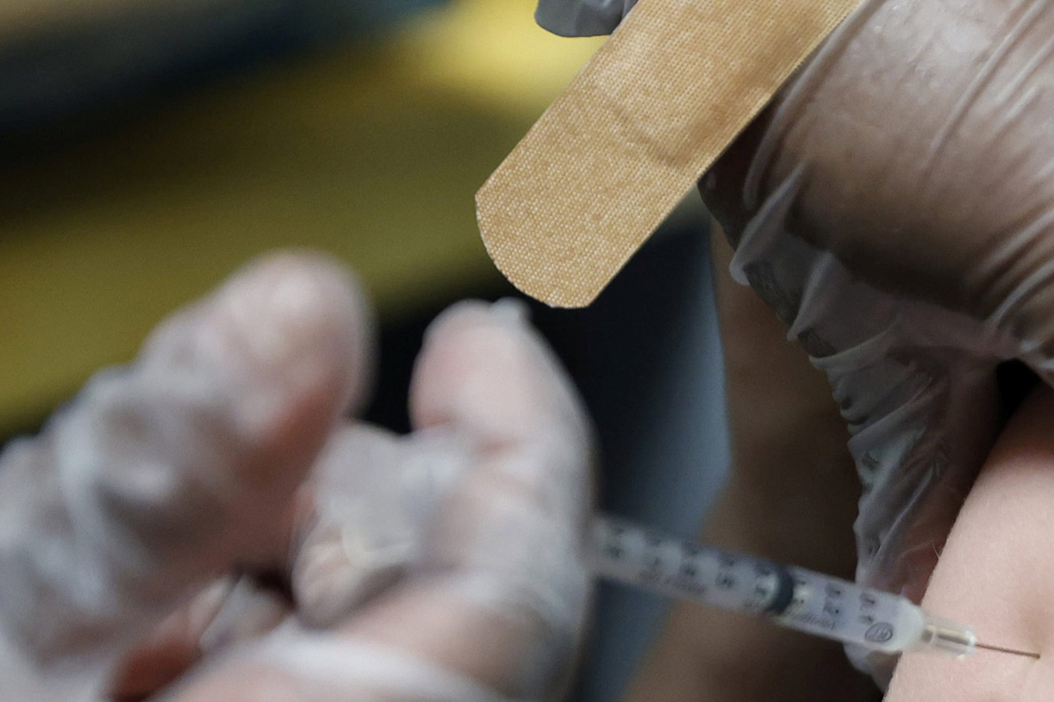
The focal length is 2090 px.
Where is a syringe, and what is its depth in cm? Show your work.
Pixel: (774, 592)
Endpoints: (593, 544), (1037, 656)
Span in pixels = sqrt((1037 - 593)**2 + (656 - 544)**2) = 458 px
True span ~ 5.6 cm
Distance = focal length * true span / span in pixels = 2090 * 5.6 / 458 = 25.6 cm
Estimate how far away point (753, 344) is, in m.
0.32
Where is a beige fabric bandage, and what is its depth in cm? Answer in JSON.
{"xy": [714, 47], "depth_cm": 25.5}
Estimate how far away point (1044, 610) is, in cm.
25.2
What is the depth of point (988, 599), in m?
0.26
